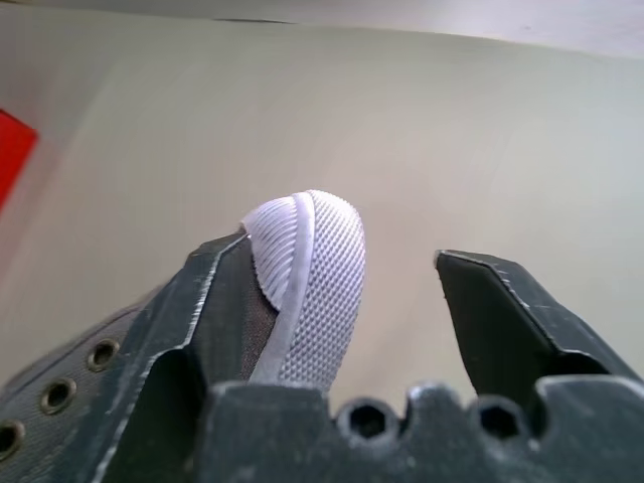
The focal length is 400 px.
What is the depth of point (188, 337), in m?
0.060
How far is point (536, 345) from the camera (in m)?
0.063
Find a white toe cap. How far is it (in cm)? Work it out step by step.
Position in the image: (311, 272)
Endpoints: (263, 293), (361, 289)
Apparent size = sqrt((361 - 263)^2 + (293 - 289)^2) = 98 px
Real size ≈ 2.6 cm
Distance from the camera = focal length * real size / apparent size = 400 * 2.6 / 98 = 10.6 cm
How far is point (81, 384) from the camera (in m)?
0.072
